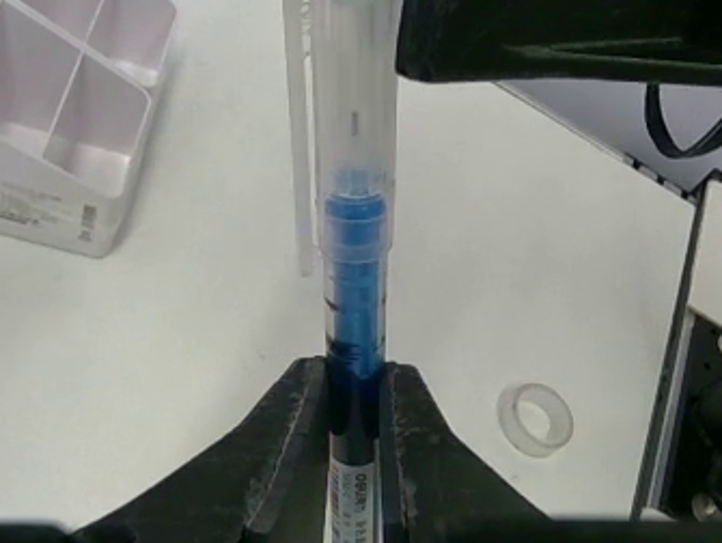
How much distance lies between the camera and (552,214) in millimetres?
743

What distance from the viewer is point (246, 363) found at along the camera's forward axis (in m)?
0.565

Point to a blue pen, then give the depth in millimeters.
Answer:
[350, 380], 134 millimeters

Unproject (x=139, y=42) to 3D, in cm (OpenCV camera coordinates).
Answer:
(-16.9, -17.5, 64.9)

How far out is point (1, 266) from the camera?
54.3cm

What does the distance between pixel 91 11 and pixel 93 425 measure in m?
0.310

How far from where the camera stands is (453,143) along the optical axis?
2.454 ft

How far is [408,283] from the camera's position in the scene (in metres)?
0.646

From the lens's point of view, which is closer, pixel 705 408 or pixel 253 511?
pixel 253 511

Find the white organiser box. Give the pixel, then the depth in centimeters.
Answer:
[9, 57], 54.8 centimeters

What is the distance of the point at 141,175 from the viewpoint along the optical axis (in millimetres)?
619

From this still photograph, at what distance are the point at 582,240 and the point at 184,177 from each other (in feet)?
1.136

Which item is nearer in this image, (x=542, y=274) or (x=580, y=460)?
(x=580, y=460)

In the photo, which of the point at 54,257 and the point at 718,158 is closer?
the point at 54,257

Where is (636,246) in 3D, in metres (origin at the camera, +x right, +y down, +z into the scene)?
(0.251, -0.022, 0.758)

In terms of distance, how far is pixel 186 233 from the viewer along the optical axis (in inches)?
23.81

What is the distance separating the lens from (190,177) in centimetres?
63.2

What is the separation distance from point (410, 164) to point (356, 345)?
59.7 cm

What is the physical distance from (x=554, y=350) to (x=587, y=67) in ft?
1.867
